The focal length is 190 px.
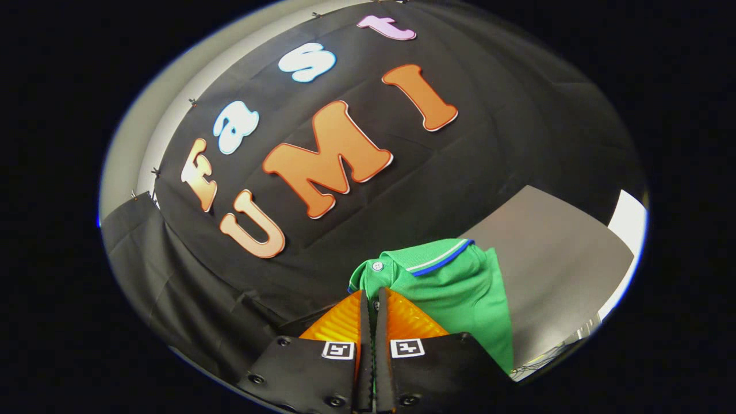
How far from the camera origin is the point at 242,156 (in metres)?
0.555

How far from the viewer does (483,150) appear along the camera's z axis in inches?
23.83

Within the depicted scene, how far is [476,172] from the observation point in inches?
25.25

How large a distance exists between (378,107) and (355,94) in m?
0.103

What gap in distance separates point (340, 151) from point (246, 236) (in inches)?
23.09

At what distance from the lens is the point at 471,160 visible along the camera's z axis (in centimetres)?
62.0

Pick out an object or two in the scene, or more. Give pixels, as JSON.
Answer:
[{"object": "square black-and-white marker", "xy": [338, 349]}, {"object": "shirt", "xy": [460, 287]}]

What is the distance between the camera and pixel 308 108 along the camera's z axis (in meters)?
0.518

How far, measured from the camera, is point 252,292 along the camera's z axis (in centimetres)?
77.1

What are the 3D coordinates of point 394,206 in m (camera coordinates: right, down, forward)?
(0.076, -0.017, 0.673)

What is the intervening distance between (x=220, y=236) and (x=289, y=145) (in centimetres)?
62.6

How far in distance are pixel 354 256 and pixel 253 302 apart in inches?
28.03

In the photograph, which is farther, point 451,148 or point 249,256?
point 249,256

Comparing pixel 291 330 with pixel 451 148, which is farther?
pixel 291 330

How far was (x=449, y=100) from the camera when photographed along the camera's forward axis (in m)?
0.526

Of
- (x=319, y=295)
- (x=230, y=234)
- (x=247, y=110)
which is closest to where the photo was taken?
(x=247, y=110)

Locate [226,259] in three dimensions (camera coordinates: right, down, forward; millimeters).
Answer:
(-783, 302, 714)

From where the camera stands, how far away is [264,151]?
1.832 ft
